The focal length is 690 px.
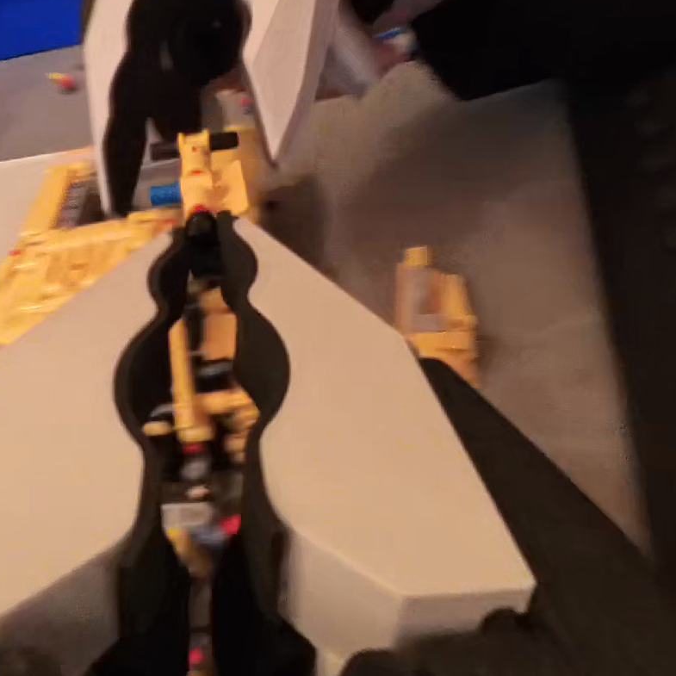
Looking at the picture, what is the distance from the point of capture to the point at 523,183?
1.070ft

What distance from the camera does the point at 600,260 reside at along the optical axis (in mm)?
280

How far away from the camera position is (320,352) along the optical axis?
98 mm

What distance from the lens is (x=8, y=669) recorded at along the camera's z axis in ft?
0.19

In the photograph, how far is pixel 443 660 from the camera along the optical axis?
0.07 metres

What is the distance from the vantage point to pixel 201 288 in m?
0.26

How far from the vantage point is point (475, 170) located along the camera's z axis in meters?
0.34

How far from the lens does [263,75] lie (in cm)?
16.6

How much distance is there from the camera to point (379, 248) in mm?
317
